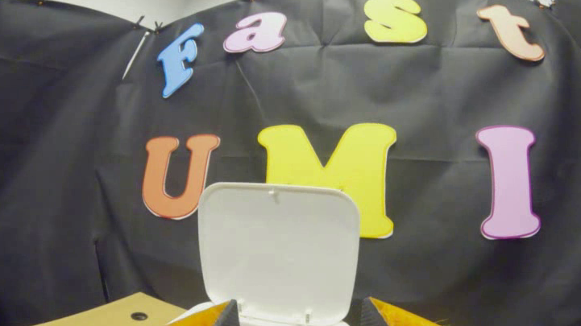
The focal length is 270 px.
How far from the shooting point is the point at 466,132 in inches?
19.91

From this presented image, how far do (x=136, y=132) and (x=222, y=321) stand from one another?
3.277 feet

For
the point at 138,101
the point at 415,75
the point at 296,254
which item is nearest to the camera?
the point at 296,254

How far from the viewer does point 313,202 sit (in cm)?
26.4

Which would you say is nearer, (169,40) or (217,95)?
(217,95)

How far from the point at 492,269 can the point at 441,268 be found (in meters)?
0.14

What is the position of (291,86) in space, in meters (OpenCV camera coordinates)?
(0.000, -0.243, 0.692)

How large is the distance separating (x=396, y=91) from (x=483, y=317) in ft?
2.30

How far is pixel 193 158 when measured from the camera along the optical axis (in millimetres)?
751

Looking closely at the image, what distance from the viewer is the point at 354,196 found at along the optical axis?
570 millimetres

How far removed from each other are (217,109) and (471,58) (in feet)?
2.51

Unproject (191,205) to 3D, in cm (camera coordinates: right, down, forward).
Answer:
(-29.7, 13.8, 71.9)

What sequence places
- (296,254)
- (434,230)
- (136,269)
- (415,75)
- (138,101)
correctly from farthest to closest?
(138,101), (136,269), (415,75), (434,230), (296,254)

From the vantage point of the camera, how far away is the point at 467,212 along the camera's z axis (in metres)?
0.47

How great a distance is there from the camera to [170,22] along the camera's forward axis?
115.3cm

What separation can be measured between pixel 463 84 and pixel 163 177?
3.074 feet

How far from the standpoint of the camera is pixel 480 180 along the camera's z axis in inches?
18.34

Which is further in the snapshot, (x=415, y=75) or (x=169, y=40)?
(x=169, y=40)

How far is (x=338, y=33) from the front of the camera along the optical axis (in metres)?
0.70

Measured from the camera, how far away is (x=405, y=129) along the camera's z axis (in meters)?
0.56

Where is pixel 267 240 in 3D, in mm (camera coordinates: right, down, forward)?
(-26, 98, 277)

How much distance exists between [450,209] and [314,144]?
1.206ft
